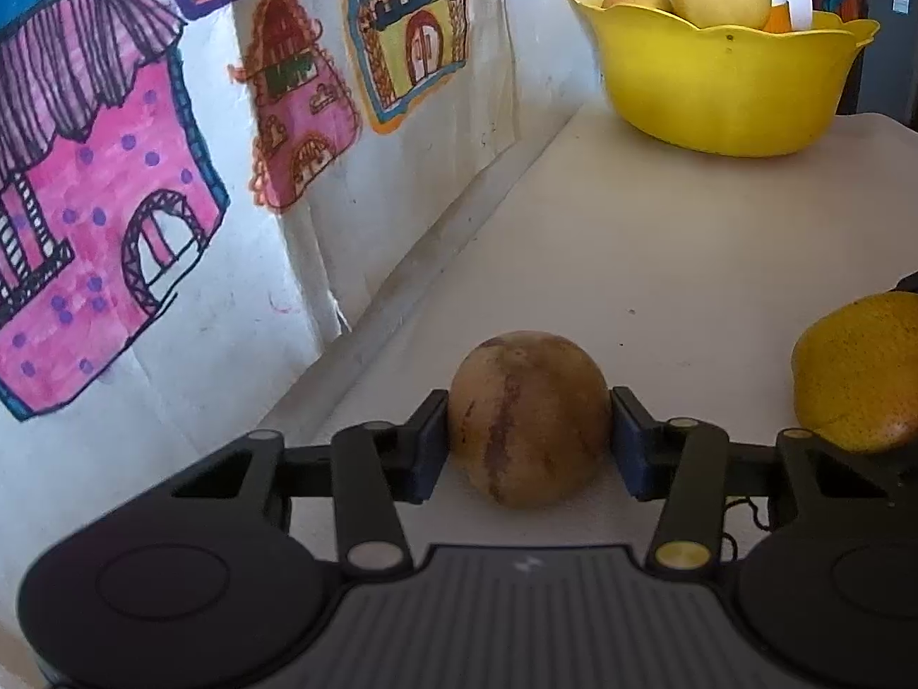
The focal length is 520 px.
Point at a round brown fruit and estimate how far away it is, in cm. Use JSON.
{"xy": [530, 418], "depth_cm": 12.6}
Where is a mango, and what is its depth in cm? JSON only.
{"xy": [887, 369], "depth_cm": 12.0}
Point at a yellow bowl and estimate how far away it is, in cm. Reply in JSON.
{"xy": [721, 83], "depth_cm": 26.6}
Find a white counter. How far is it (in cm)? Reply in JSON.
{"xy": [665, 245], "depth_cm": 24.7}
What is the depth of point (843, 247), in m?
0.240
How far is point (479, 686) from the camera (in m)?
0.036
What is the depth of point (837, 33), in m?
0.225
